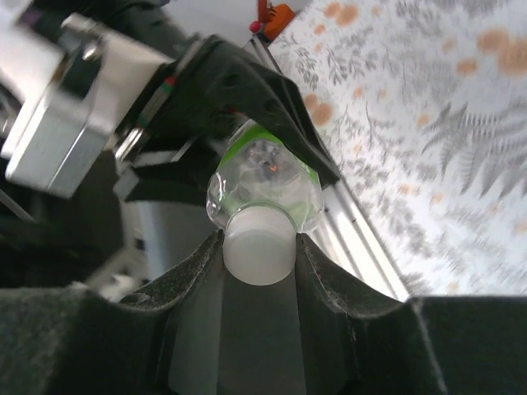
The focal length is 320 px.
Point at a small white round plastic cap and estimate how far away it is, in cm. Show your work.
Position in the image: (257, 257)
Opposite edges: (258, 285), (260, 206)
Size in the image = √((260 - 258)² + (285 - 206)²) = 79 px
Real size ≈ 3.5 cm
Distance from the camera = focal length × real size / size in the image = 320 × 3.5 / 79 = 14.2 cm
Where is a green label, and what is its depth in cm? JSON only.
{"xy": [260, 133], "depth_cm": 19.3}
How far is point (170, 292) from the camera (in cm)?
7.7
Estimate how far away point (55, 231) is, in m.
3.294
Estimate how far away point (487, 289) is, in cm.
34.7
